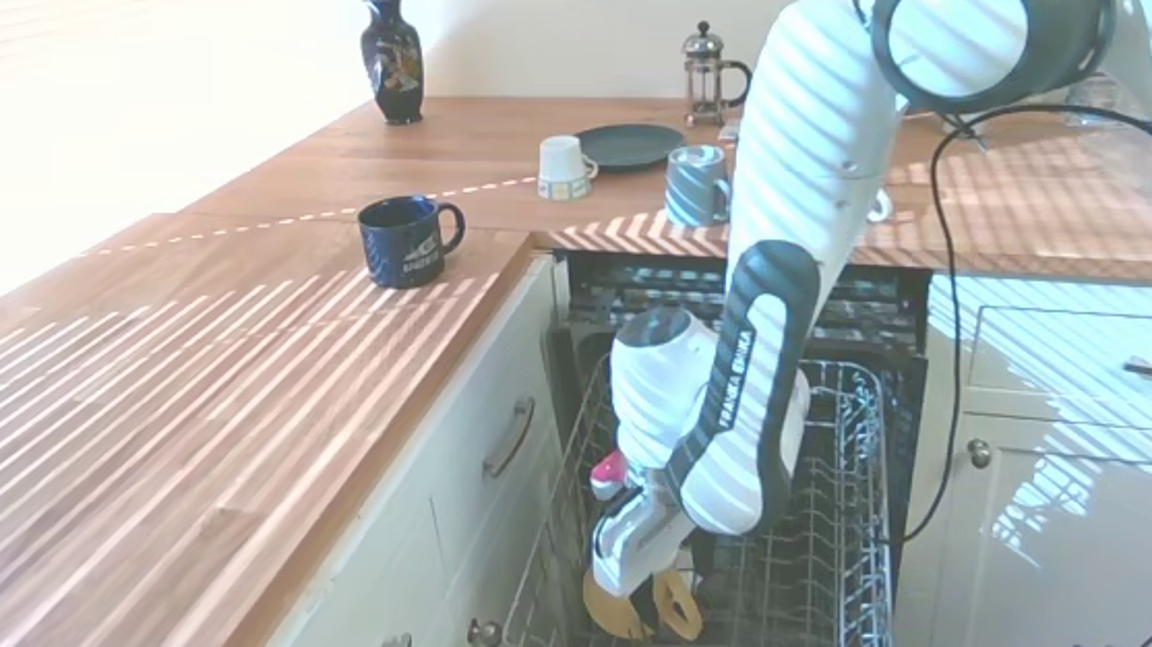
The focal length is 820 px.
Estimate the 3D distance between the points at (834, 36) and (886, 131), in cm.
8.0
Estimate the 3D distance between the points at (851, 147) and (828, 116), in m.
0.029
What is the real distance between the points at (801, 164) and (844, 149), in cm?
3.1
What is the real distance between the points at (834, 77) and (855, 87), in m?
0.016
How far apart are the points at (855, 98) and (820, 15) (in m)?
0.062
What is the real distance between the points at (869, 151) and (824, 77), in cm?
6.5
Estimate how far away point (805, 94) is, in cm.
56.5
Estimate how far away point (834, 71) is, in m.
0.553
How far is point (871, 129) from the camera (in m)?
0.569
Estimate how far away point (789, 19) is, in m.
0.579
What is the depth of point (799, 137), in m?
0.576
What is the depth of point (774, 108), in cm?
58.4
